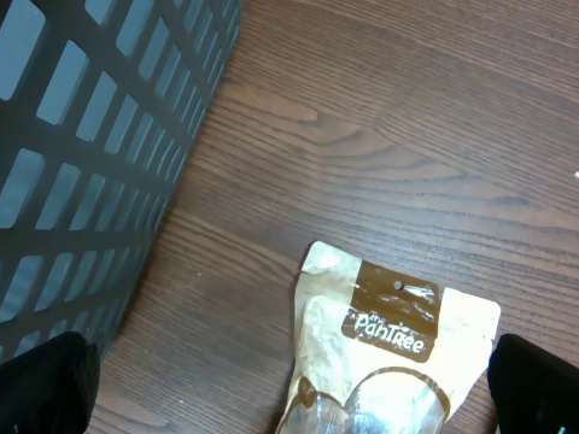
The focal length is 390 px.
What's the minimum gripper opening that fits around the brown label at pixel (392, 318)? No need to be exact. I'd put it at 3 inches.
